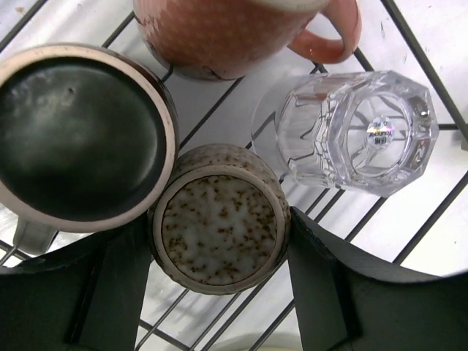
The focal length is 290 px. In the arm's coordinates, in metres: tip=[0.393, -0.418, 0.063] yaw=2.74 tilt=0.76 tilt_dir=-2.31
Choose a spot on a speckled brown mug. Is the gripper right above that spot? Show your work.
Speckled brown mug: pixel (221, 219)
Where the gripper would land: (221, 211)
Error right in the image ≈ -0.009 m
Error up in the image ≈ 0.007 m (measured in the arm's xy plane; from this camera angle, the point appears below the landing spot)
Image right, in the arm's axes = (cos(yaw), sin(yaw)) = (cos(2.74), sin(2.74)) = (-0.920, 0.391)
Image up, in the arm's axes = (-sin(yaw), cos(yaw)) = (-0.391, -0.920)
Move = error right × image right + error up × image up = -0.009 × (-0.920, 0.391) + 0.007 × (-0.391, -0.920) = (0.006, -0.010) m
Target = tip + move = (0.393, -0.418) + (0.006, -0.010) = (0.399, -0.428) m
Distance to move = √(0.006² + (-0.010)²) = 0.012 m
Lined up (within 0.02 m)? 0.012 < 0.02, so yes
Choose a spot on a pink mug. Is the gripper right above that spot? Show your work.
Pink mug: pixel (212, 39)
Where the gripper would land: (221, 211)
Error right in the image ≈ -0.014 m
Error up in the image ≈ 0.071 m
Image right, in the arm's axes = (cos(yaw), sin(yaw)) = (cos(2.74), sin(2.74)) = (-0.920, 0.391)
Image up, in the arm's axes = (-sin(yaw), cos(yaw)) = (-0.391, -0.920)
Move = error right × image right + error up × image up = -0.014 × (-0.920, 0.391) + 0.071 × (-0.391, -0.920) = (-0.015, -0.071) m
Target = tip + move = (0.393, -0.418) + (-0.015, -0.071) = (0.378, -0.489) m
Distance to move = √((-0.015)² + (-0.071)²) = 0.073 m
Lined up (within 0.02 m)? 0.073 ≥ 0.02, so no
